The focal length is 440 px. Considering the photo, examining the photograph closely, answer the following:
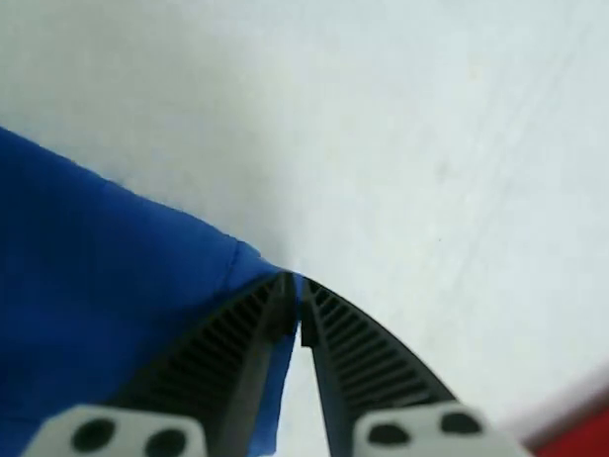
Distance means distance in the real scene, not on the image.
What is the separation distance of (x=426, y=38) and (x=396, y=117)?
0.089 feet

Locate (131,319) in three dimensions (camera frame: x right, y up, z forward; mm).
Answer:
(-51, -27, 135)

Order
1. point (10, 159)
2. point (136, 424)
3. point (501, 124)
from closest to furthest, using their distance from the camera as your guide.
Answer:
point (136, 424)
point (10, 159)
point (501, 124)

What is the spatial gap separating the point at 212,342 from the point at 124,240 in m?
0.05

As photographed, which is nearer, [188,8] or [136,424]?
[136,424]

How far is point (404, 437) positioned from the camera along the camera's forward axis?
7.3cm

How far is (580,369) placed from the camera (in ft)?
0.55

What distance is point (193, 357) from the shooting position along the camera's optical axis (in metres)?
0.10

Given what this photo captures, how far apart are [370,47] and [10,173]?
0.11 meters

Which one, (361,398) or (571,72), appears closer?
(361,398)

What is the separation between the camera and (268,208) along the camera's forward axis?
145 mm

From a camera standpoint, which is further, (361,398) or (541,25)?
(541,25)

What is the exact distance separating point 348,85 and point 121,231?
83 mm

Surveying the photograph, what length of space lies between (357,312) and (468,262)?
6.1 centimetres

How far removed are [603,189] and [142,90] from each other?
161mm

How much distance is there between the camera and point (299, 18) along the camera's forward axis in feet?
0.46

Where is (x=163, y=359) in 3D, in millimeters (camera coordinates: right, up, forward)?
(-30, -28, 97)

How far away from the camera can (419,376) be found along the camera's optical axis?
0.298ft

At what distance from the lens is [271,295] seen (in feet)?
0.41

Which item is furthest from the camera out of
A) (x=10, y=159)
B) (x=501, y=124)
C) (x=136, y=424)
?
(x=501, y=124)

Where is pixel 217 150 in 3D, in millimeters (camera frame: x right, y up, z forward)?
(-27, 24, 140)

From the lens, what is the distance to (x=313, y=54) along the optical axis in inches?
5.54

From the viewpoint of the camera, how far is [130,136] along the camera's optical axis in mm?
136
